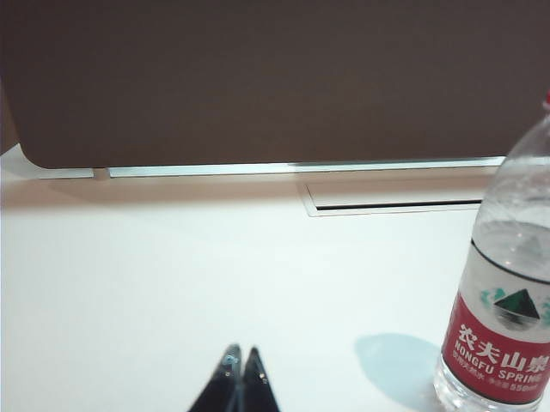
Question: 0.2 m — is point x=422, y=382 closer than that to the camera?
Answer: Nope.

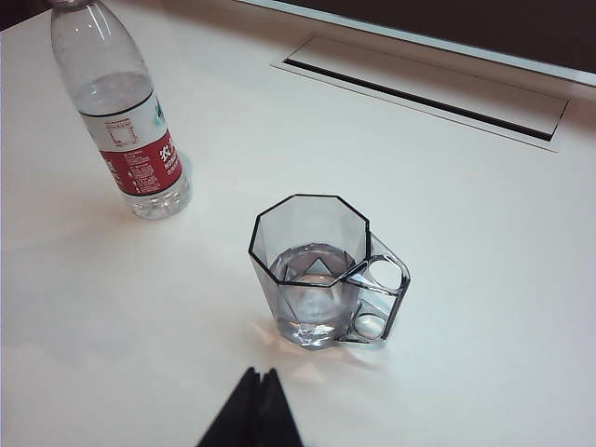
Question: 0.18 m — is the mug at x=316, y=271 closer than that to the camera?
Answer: Nope.

